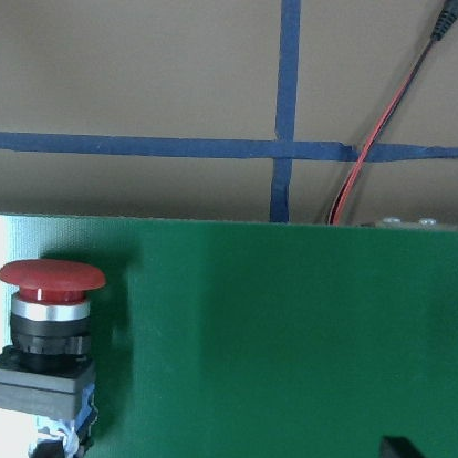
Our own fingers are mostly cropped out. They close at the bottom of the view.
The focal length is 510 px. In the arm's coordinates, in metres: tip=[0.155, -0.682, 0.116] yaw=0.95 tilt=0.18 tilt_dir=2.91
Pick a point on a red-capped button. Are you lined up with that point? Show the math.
Red-capped button: at (48, 281)
Spot straight below the gripper: (219, 412)
Offset right in the picture ≈ -0.063 m
Offset up in the picture ≈ 0.055 m
Picture right, in the arm's axes = (cos(yaw), sin(yaw)) = (cos(0.95), sin(0.95)) = (0.582, 0.813)
Picture up, in the arm's axes = (-sin(yaw), cos(yaw)) = (-0.813, 0.582)
Move = offset right · picture right + offset up · picture up = -0.063 · (0.582, 0.813) + 0.055 · (-0.813, 0.582) = (-0.081, -0.019) m
New position = tip + move = (0.155, -0.682) + (-0.081, -0.019) = (0.074, -0.701) m
Length of the move = √((-0.081)² + (-0.019)²) = 0.083 m
Lined up (within 0.02 m)? 0.083 ≥ 0.02, so no
